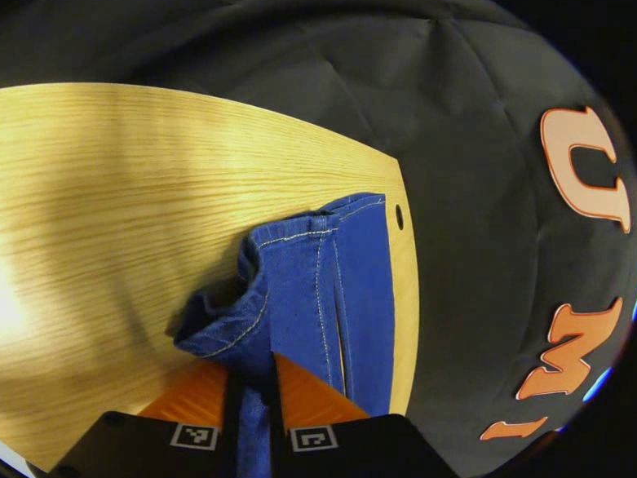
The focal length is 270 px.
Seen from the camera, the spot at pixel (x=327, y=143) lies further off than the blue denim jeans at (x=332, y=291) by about 0.056 m.
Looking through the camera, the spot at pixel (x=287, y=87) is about 0.606 m away.
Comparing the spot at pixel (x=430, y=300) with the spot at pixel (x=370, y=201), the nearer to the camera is the spot at pixel (x=370, y=201).
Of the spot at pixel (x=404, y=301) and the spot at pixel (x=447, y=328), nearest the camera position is the spot at pixel (x=404, y=301).
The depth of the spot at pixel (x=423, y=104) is 0.544 m.
